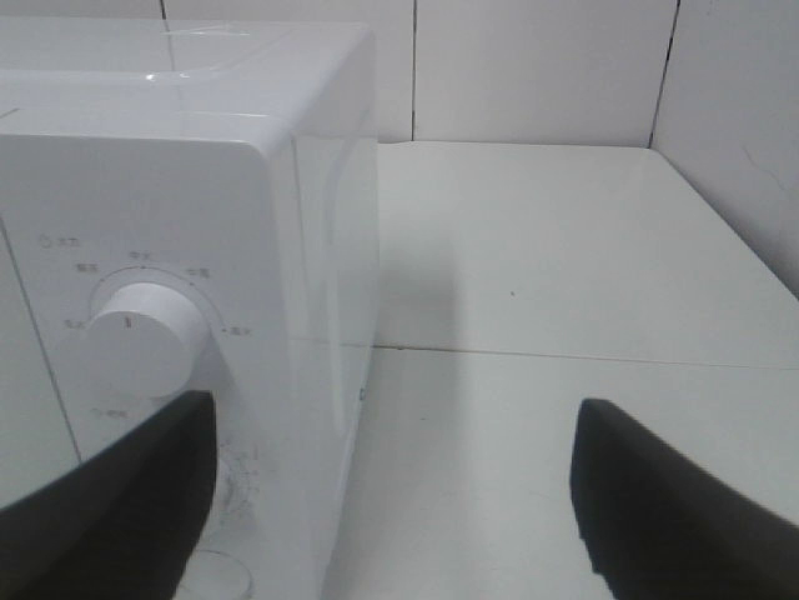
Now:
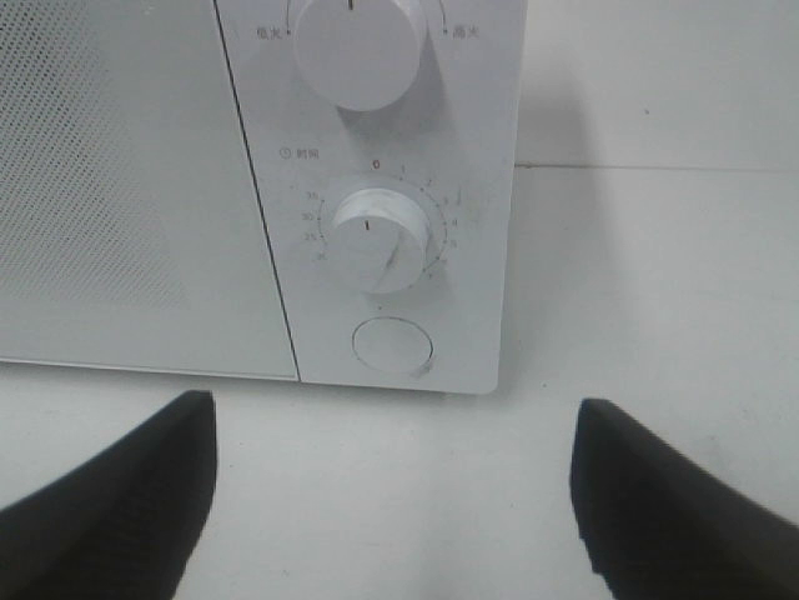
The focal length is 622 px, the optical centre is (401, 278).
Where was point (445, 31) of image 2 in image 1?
[224, 331]
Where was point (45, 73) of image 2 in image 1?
out of view
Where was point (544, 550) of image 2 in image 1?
out of view
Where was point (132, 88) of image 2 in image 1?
out of view
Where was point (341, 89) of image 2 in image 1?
[128, 382]
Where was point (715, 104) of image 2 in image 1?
[575, 286]
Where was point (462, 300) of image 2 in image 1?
[273, 536]
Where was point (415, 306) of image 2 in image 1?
[229, 541]
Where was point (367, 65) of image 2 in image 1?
[148, 367]
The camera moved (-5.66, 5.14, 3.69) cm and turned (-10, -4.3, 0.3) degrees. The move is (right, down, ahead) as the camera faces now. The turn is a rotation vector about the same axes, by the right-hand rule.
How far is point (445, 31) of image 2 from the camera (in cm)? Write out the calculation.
In image 1: (224, 331)
Lens distortion: small
With the camera's turn undone = (224, 331) rotated by (10, 4.3, -0.3) degrees = (274, 223)
Shift in y = 223 − 31 = 192 px
Pixels from centre = 223 − 278 = -55 px
Depth = (focal length × move down − pixels from centre × move ahead) ÷ shift = (622 × 5.14 − (-55) × 3.69) ÷ 192 = (3197.08 − (-202.95)) ÷ 192 = 3400.03 ÷ 192 = 17.7 cm
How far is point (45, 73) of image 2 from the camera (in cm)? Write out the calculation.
In image 1: out of view, so can't triangulate
Depth by eye ≈ 20.4 cm
